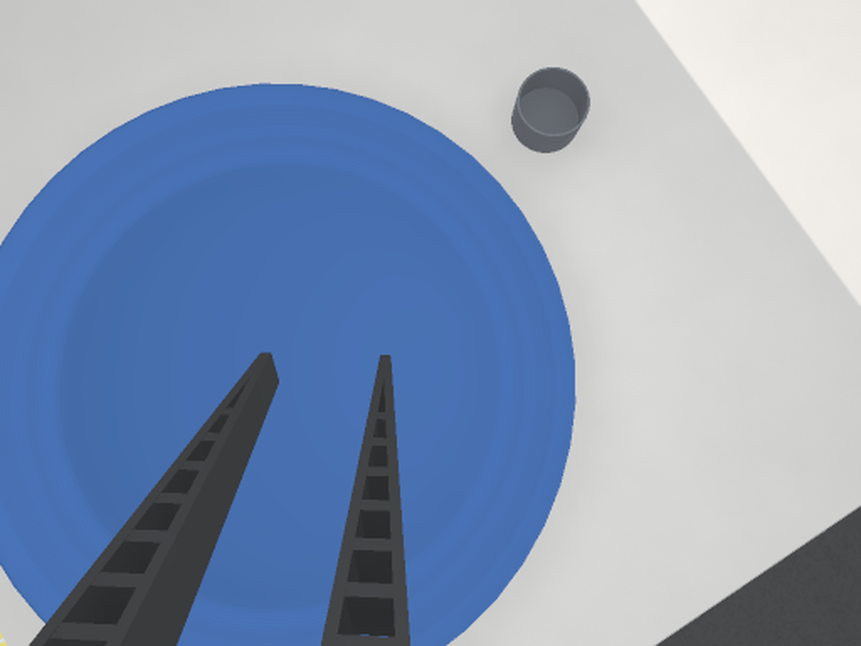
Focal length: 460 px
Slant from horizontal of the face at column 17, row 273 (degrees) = 33
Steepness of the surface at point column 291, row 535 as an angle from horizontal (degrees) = 0
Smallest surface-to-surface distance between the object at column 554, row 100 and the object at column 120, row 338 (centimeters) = 3.0
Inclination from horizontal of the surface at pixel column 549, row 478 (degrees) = 40
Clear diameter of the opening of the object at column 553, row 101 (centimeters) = 3.1
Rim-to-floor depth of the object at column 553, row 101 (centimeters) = 1.4
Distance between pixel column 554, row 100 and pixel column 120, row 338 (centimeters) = 23.0
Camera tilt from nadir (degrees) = 5
